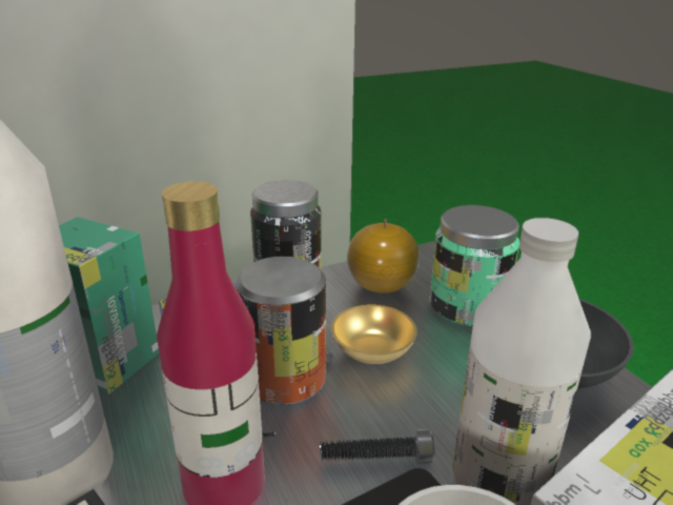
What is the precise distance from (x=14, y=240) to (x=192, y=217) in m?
0.100

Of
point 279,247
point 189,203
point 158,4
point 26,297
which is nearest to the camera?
point 189,203

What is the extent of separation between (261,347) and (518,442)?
8.29 inches

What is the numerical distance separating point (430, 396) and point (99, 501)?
0.275 metres

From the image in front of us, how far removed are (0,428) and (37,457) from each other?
3.3 cm

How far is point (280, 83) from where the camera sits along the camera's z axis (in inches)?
35.53

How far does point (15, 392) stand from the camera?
351 millimetres

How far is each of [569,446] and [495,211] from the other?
244 millimetres

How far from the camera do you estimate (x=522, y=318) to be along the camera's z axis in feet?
1.089

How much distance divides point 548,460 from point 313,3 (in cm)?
73.0

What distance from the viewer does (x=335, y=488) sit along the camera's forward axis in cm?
42.6

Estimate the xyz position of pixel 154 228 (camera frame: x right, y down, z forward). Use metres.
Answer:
(-0.287, -0.037, 0.915)

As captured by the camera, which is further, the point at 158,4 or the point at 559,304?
the point at 158,4

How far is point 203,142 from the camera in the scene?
0.890m

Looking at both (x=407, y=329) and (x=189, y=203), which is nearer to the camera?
(x=189, y=203)

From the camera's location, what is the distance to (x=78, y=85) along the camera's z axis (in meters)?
0.781

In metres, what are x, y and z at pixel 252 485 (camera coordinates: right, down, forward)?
(-0.059, 0.163, 0.408)

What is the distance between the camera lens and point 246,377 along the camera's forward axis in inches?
14.33

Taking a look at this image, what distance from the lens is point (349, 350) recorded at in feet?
1.735

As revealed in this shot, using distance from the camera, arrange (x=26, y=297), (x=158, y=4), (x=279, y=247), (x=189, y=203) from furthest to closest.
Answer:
(x=158, y=4)
(x=279, y=247)
(x=26, y=297)
(x=189, y=203)

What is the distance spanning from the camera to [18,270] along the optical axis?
1.068 ft

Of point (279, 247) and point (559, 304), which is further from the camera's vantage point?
point (279, 247)

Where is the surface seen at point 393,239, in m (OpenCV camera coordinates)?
(0.062, -0.014, 0.626)
